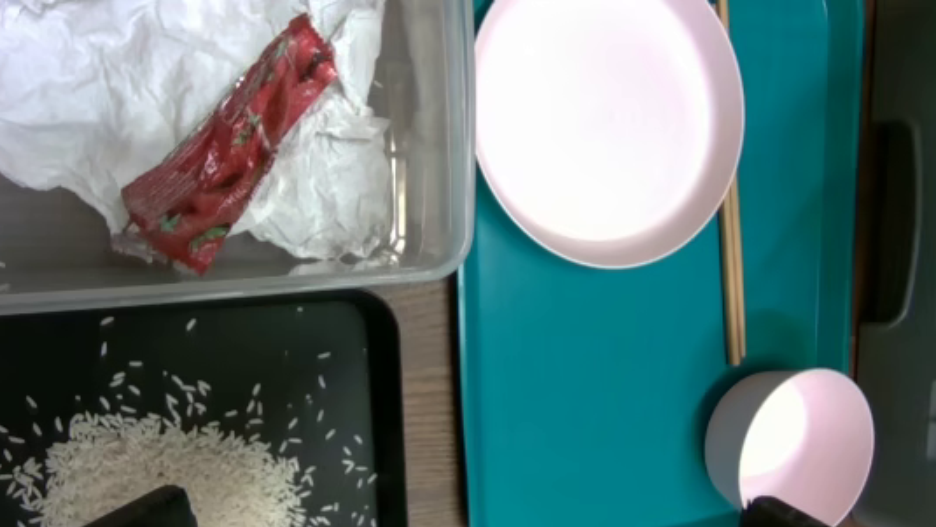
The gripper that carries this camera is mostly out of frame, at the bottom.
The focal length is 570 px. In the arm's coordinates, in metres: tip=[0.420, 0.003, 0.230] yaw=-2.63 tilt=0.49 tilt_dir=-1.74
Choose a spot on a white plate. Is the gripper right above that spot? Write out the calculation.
White plate: pixel (609, 86)
Going straight down, the gripper lands at: (332, 344)
Offset right in the picture: about 0.170 m
Offset up in the picture: about 0.157 m
Picture right, in the arm's axes = (cos(yaw), sin(yaw)) = (cos(-2.63), sin(-2.63)) = (-0.872, -0.490)
Picture up, in the arm's axes = (-sin(yaw), cos(yaw)) = (0.490, -0.872)
Move = offset right * picture right + offset up * picture up = 0.170 * (-0.872, -0.490) + 0.157 * (0.490, -0.872) = (-0.071, -0.220) m
Goal = tip + move = (0.420, 0.003) + (-0.071, -0.220) = (0.349, -0.217) m
Distance to move = sqrt((-0.071)^2 + (-0.220)^2) = 0.231 m
Lined up (within 0.02 m)? 0.231 >= 0.02, so no
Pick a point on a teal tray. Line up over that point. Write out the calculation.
Teal tray: pixel (597, 377)
Going straight down, the gripper lands at: (332, 344)
Offset right in the picture: about 0.169 m
Offset up in the picture: about -0.027 m
Picture right, in the arm's axes = (cos(yaw), sin(yaw)) = (cos(-2.63), sin(-2.63)) = (-0.872, -0.490)
Picture up, in the arm's axes = (-sin(yaw), cos(yaw)) = (0.490, -0.872)
Move = offset right * picture right + offset up * picture up = 0.169 * (-0.872, -0.490) + (-0.027) * (0.490, -0.872) = (-0.161, -0.059) m
Goal = tip + move = (0.420, 0.003) + (-0.161, -0.059) = (0.259, -0.056) m
Distance to move = sqrt((-0.161)^2 + (-0.059)^2) = 0.171 m
Lined up already (within 0.02 m)? 0.171 >= 0.02, so no
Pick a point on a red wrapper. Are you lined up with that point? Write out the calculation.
Red wrapper: pixel (189, 198)
Going straight down, the gripper lands at: (332, 344)
Offset right in the picture: about -0.064 m
Offset up in the picture: about 0.072 m
Picture right, in the arm's axes = (cos(yaw), sin(yaw)) = (cos(-2.63), sin(-2.63)) = (-0.872, -0.490)
Picture up, in the arm's axes = (-sin(yaw), cos(yaw)) = (0.490, -0.872)
Move = offset right * picture right + offset up * picture up = -0.064 * (-0.872, -0.490) + 0.072 * (0.490, -0.872) = (0.091, -0.031) m
Goal = tip + move = (0.420, 0.003) + (0.091, -0.031) = (0.511, -0.028) m
Distance to move = sqrt(0.091^2 + (-0.031)^2) = 0.096 m
Lined up (within 0.02 m)? 0.096 >= 0.02, so no
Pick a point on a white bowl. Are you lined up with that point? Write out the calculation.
White bowl: pixel (791, 431)
Going straight down, the gripper lands at: (332, 344)
Offset right in the picture: about 0.328 m
Offset up in the picture: about -0.075 m
Picture right, in the arm's axes = (cos(yaw), sin(yaw)) = (cos(-2.63), sin(-2.63)) = (-0.872, -0.490)
Picture up, in the arm's axes = (-sin(yaw), cos(yaw)) = (0.490, -0.872)
Move = offset right * picture right + offset up * picture up = 0.328 * (-0.872, -0.490) + (-0.075) * (0.490, -0.872) = (-0.323, -0.095) m
Goal = tip + move = (0.420, 0.003) + (-0.323, -0.095) = (0.097, -0.092) m
Distance to move = sqrt((-0.323)^2 + (-0.095)^2) = 0.337 m
Lined up (within 0.02 m)? 0.337 >= 0.02, so no
